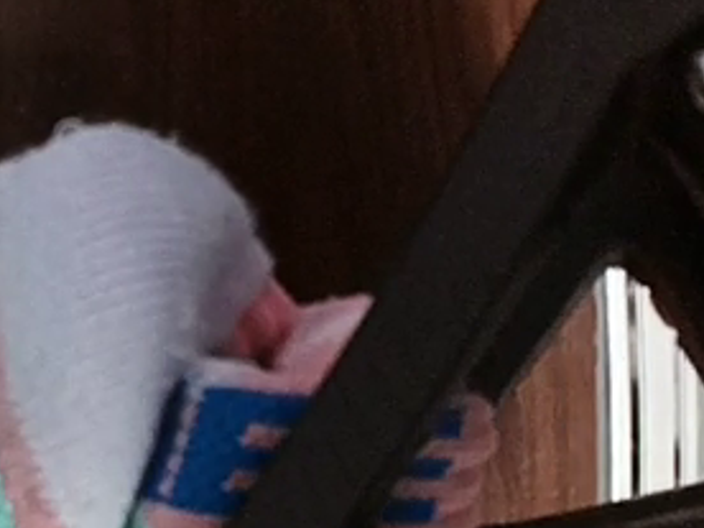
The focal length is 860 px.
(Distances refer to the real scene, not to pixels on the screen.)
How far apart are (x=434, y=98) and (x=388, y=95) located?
0.041 feet

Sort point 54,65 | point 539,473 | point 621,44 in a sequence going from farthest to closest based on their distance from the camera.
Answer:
point 539,473 → point 54,65 → point 621,44

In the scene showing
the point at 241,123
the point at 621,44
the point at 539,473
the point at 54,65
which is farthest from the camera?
the point at 539,473

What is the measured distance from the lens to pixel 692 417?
0.227 meters

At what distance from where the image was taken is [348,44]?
129mm

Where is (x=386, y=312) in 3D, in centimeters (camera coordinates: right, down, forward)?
(0.3, 0.4, 7.3)

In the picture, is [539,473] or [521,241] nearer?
[521,241]

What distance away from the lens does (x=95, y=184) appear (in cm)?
7.8

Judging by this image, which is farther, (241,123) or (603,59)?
(241,123)

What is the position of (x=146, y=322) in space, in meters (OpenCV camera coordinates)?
(-0.019, 0.005, 0.079)

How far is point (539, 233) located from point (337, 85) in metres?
0.065

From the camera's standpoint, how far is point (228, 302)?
91mm

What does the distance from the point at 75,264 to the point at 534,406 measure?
11.0 centimetres

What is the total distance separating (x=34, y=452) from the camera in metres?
0.070

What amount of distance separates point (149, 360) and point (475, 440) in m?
0.036

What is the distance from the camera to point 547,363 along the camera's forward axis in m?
0.168

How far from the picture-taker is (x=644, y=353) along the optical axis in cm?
20.4

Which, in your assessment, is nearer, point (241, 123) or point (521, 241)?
point (521, 241)

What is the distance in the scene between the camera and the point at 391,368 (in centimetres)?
7.2

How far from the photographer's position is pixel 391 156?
0.439 feet

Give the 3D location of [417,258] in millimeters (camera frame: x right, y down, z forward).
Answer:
(5, 0, 72)
